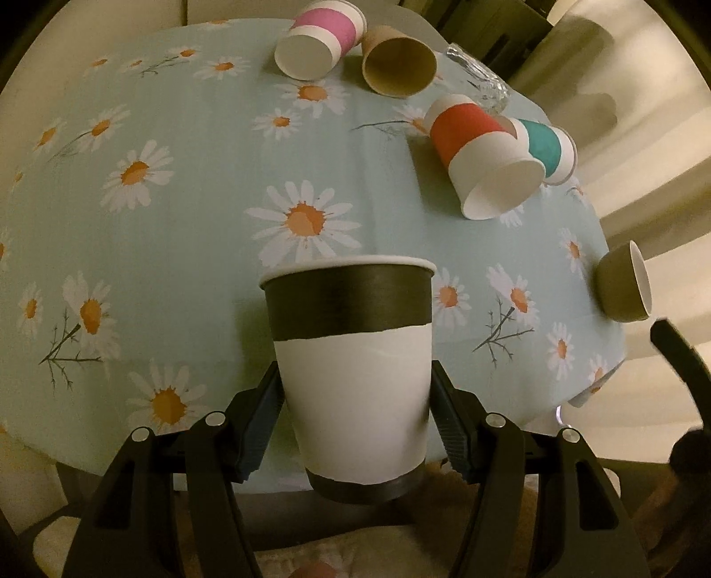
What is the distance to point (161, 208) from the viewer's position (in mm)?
132

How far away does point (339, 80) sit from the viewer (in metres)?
0.202

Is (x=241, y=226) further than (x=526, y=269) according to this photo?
No

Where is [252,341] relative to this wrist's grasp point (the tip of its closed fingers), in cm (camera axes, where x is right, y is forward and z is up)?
(-5.4, 0.3, 1.2)

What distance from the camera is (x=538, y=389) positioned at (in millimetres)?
183

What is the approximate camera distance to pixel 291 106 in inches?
7.00

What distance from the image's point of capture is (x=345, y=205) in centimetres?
16.8

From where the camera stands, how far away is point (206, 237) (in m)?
0.138

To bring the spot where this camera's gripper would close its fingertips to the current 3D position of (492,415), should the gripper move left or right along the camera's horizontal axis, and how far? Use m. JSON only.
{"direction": "right", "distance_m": 0.045}

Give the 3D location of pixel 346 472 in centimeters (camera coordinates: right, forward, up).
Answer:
(-0.4, 8.3, -6.2)

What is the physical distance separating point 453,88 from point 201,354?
38.2 centimetres

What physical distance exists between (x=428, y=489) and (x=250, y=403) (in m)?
0.487

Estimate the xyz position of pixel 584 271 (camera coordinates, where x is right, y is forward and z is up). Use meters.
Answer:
(0.275, 0.247, 0.032)

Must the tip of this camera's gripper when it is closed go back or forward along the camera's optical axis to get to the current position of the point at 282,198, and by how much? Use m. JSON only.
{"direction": "forward", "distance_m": 0.026}

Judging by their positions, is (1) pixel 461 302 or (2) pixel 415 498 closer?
(1) pixel 461 302

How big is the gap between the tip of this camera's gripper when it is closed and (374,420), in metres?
0.047

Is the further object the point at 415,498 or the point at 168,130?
the point at 415,498

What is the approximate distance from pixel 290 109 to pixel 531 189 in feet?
0.659

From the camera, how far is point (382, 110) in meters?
0.204

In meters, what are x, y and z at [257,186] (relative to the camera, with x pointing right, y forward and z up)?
(-0.062, 0.154, 0.070)

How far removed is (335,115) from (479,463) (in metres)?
0.238

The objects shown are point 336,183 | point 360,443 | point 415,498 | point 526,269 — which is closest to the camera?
point 360,443

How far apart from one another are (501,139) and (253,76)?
0.715 ft

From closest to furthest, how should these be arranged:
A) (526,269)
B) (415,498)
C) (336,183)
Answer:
(336,183), (526,269), (415,498)

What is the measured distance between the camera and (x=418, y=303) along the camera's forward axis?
0.094 m

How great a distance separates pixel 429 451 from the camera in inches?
5.77

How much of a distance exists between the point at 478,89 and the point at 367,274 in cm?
25.2
